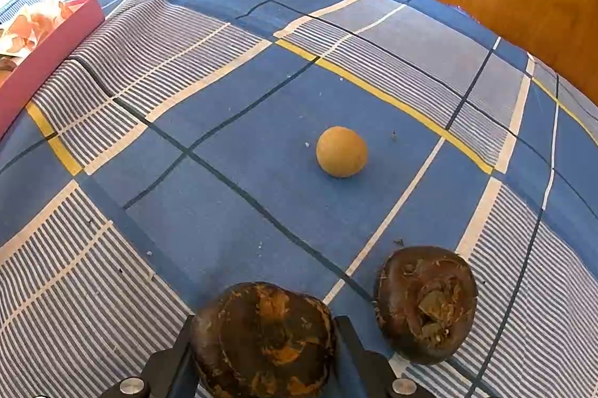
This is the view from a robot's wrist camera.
If a gripper carried one of them right in front of its camera, which would leave more of the scene visible, the dark brown fruit at (263, 342) or the small yellow fruit at (342, 153)? Answer in JSON.

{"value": "the small yellow fruit"}

If the small yellow fruit at (342, 153) were moved to exactly where the dark brown fruit at (263, 342) is, would it look bigger in the photo? Answer in JSON.

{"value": "yes"}

To tow the blue checked cloth at (157, 177) toward the nearer side edge of the picture, do you pull it left? Answer in JSON.

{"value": "yes"}

Would recording the width of the small yellow fruit at (342, 153) in place of the width of the dark brown fruit at (263, 342) overestimate or underestimate the true width of the dark brown fruit at (263, 342)? Answer in JSON.

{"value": "underestimate"}

